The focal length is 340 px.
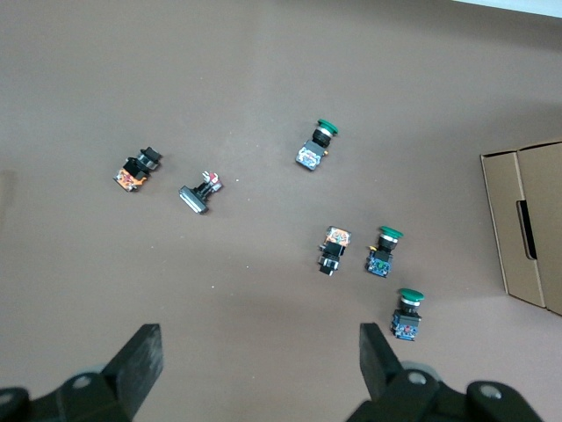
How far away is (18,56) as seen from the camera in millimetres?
555

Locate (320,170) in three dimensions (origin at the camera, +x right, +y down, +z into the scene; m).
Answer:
(0.062, -0.069, 0.560)

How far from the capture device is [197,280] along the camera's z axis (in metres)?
0.57

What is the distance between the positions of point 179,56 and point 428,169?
0.45 meters

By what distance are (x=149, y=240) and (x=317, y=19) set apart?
456mm

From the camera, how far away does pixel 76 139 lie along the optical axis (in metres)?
0.56

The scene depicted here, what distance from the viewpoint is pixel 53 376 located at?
574 millimetres

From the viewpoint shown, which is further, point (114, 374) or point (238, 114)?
point (238, 114)

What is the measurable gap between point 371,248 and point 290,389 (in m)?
0.28

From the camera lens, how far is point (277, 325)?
56.9cm

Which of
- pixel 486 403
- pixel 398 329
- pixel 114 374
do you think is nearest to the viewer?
pixel 486 403

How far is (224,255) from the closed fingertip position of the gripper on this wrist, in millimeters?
411

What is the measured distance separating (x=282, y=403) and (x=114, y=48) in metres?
0.66

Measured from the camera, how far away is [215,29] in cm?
55.3

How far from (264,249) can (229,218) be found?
0.08 meters

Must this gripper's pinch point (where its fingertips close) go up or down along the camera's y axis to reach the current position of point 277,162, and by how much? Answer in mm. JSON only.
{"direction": "up", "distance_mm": 142}

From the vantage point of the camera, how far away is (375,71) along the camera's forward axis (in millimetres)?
554

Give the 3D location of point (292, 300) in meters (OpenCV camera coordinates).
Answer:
(0.016, 0.147, 0.568)

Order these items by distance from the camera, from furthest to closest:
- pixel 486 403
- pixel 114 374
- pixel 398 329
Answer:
pixel 398 329 > pixel 114 374 > pixel 486 403

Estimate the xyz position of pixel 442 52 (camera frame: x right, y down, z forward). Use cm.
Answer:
(26.1, -26.3, 55.3)

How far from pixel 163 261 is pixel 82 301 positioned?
15.5 centimetres

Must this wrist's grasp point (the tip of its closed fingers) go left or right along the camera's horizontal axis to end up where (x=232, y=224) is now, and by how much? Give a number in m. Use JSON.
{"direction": "left", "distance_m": 0.073}

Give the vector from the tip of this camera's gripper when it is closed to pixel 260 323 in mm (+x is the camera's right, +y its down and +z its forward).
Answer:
(-27, 127, 405)

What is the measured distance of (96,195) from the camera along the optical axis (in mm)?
562

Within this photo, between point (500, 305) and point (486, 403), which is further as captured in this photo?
point (500, 305)

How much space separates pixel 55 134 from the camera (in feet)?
1.83
